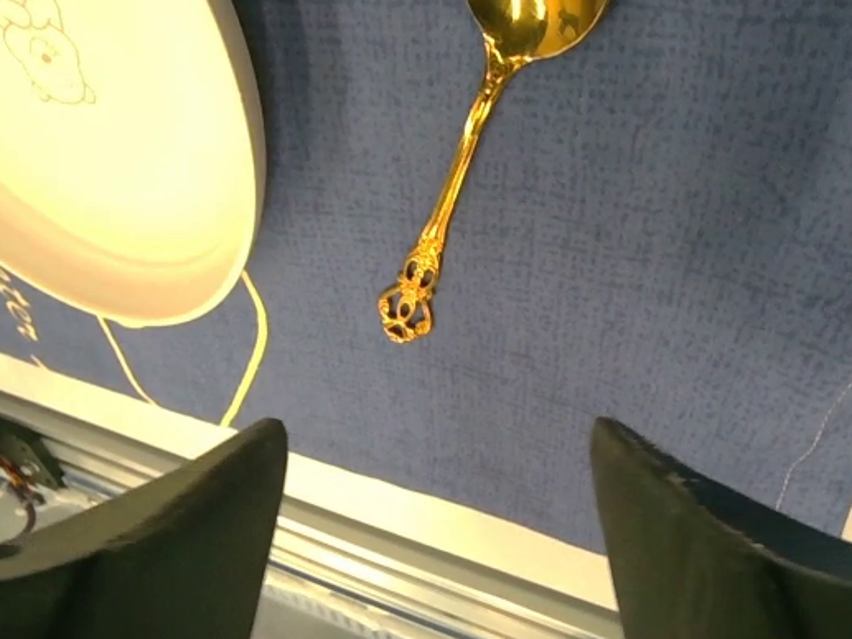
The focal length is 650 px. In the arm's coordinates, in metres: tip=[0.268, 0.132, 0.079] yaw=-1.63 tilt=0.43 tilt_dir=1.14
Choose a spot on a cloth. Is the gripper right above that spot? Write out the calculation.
Cloth: at (719, 211)
Spot straight below the gripper: (523, 278)
Offset right in the picture: about 0.047 m
Offset up in the picture: about 0.035 m
Picture right, in the arm's axes = (cos(yaw), sin(yaw)) = (cos(-1.63), sin(-1.63)) = (-0.059, -0.998)
Picture up, in the arm's axes = (-sin(yaw), cos(yaw)) = (0.998, -0.059)
Move = offset right * picture right + offset up * picture up = 0.047 * (-0.059, -0.998) + 0.035 * (0.998, -0.059) = (0.032, -0.049) m
Goal = tip + move = (0.268, 0.132) + (0.032, -0.049) = (0.300, 0.083) m
Length of the move = sqrt(0.032^2 + (-0.049)^2) = 0.059 m
Lined up (within 0.02 m)? 0.059 >= 0.02, so no
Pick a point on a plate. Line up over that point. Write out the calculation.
Plate: at (96, 157)
Spot straight below the gripper: (523, 278)
Offset right in the picture: about -0.162 m
Offset up in the picture: about 0.008 m
Picture right, in the arm's axes = (cos(yaw), sin(yaw)) = (cos(-1.63), sin(-1.63)) = (-0.059, -0.998)
Picture up, in the arm's axes = (-sin(yaw), cos(yaw)) = (0.998, -0.059)
Move = offset right * picture right + offset up * picture up = -0.162 * (-0.059, -0.998) + 0.008 * (0.998, -0.059) = (0.018, 0.161) m
Goal = tip + move = (0.268, 0.132) + (0.018, 0.161) = (0.286, 0.293) m
Length of the move = sqrt(0.018^2 + 0.161^2) = 0.162 m
Lined up before moving (within 0.02 m)? 0.162 >= 0.02, so no
